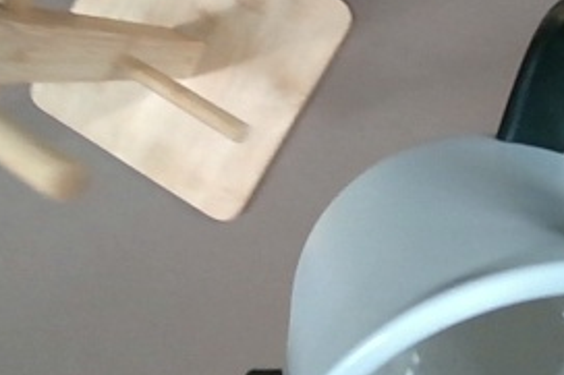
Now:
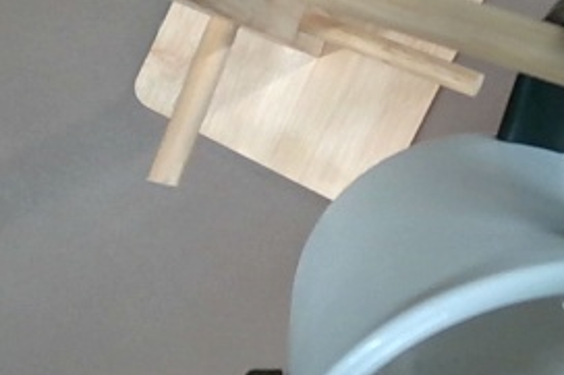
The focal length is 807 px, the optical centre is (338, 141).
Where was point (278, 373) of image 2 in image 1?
on the gripper
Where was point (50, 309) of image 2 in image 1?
out of view
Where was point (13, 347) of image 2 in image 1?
out of view
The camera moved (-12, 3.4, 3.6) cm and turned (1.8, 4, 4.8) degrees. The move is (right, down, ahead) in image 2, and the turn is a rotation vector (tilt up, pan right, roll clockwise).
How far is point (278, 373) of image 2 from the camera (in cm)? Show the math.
Match in image 1: it moves with the camera, so can't triangulate
Depth ≈ 16.0 cm
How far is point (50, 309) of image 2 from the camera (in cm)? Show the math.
Match in image 1: out of view, so can't triangulate
Depth ≈ 49.7 cm
